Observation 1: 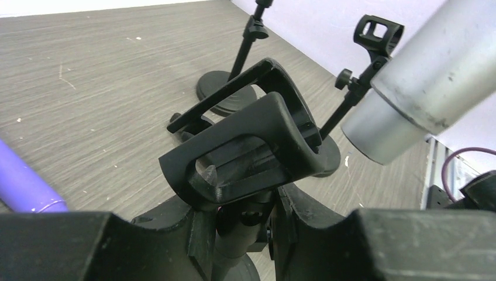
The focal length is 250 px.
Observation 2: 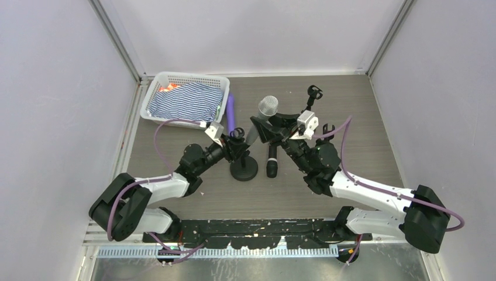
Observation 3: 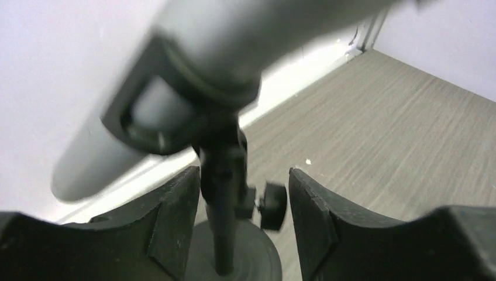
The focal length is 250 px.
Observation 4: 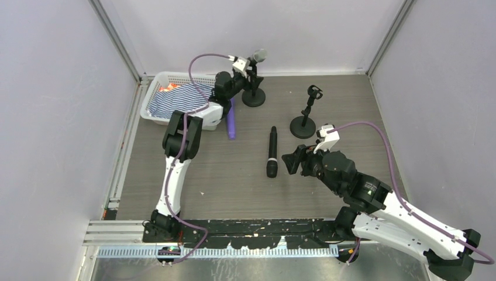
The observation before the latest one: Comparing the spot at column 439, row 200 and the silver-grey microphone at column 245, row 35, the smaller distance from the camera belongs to the silver-grey microphone at column 245, row 35.
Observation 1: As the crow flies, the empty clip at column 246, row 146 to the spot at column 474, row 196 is 43 cm.
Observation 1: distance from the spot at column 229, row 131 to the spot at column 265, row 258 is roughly 26 cm
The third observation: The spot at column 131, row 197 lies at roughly 30 cm from the camera.
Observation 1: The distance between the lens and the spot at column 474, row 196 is 36 cm.
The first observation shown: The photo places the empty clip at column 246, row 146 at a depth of 9 cm.
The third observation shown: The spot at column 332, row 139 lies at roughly 38 cm from the camera.
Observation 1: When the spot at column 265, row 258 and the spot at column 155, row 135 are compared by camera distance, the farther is the spot at column 155, row 135.
